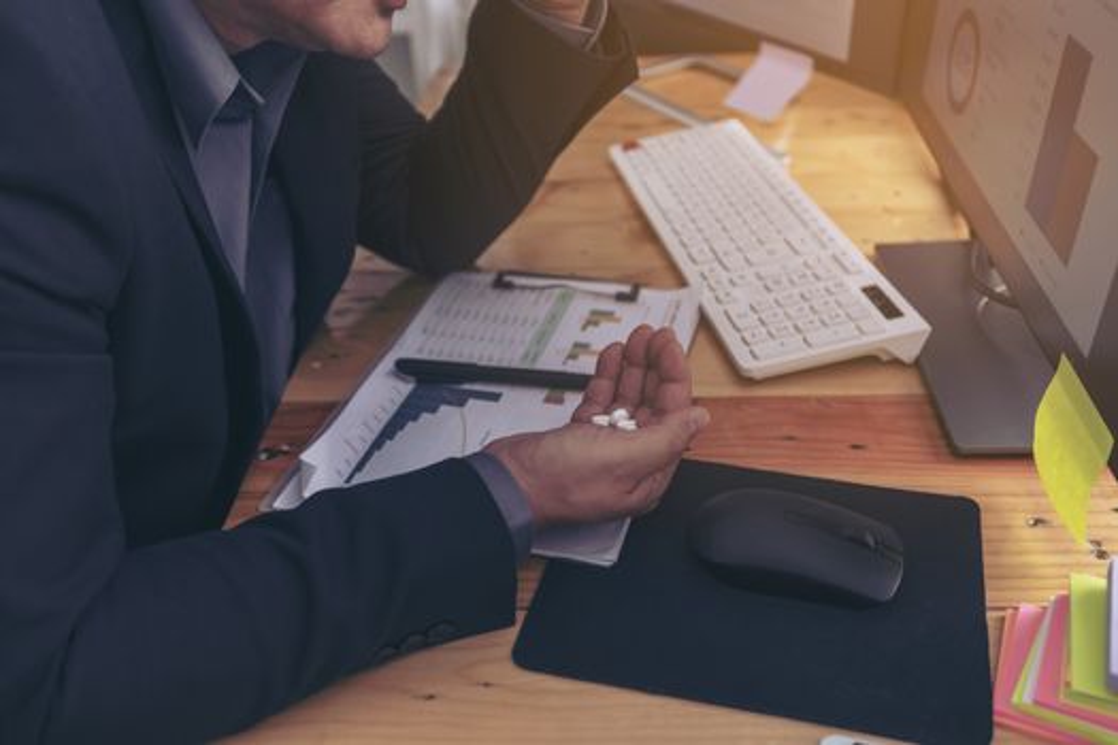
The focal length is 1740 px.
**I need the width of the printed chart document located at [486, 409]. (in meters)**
Around 0.177 m across.

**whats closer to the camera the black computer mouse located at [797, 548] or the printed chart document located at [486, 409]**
The black computer mouse, by the look of it.

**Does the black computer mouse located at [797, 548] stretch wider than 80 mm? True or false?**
False

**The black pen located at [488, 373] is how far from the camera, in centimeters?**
Depth: 101.9 cm.

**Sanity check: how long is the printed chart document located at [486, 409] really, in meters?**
close to 0.273 m

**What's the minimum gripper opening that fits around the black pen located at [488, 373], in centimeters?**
Approximately 1.0 cm.

